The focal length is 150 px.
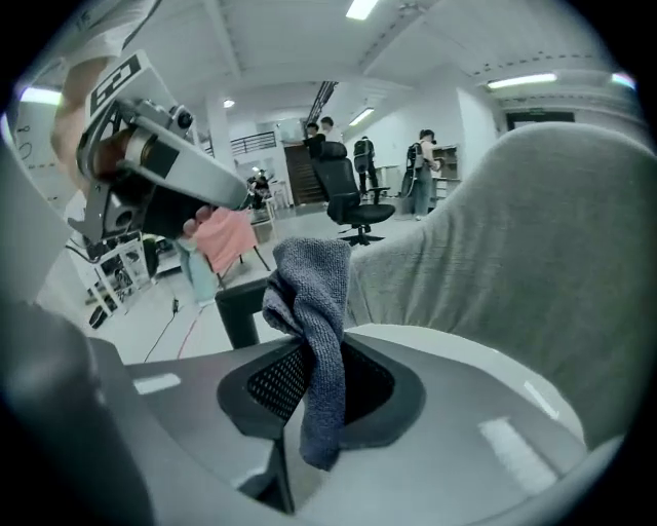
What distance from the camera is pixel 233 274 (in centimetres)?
161.3

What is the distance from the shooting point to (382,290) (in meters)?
0.178

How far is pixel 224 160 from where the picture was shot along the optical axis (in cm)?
187.0

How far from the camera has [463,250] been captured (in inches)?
5.24

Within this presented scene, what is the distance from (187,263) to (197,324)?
1.743 feet

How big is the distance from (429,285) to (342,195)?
1.150 m

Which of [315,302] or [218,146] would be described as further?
[218,146]

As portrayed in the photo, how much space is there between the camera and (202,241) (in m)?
1.018

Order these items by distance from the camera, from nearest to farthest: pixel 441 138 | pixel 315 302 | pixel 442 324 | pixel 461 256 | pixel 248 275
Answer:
pixel 315 302 → pixel 461 256 → pixel 442 324 → pixel 248 275 → pixel 441 138

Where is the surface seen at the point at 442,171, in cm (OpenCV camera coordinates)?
(207.6, -152.8, 217.3)

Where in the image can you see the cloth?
[312, 339]

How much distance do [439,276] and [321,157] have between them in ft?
5.210

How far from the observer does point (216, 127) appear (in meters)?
1.623

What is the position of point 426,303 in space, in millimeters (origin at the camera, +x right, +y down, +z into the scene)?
(123, 57, 167)

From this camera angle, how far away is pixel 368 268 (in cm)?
17.0

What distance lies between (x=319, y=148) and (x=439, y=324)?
1.683 m

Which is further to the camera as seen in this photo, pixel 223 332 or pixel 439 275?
pixel 223 332

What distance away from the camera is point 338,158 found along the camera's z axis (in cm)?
149.2
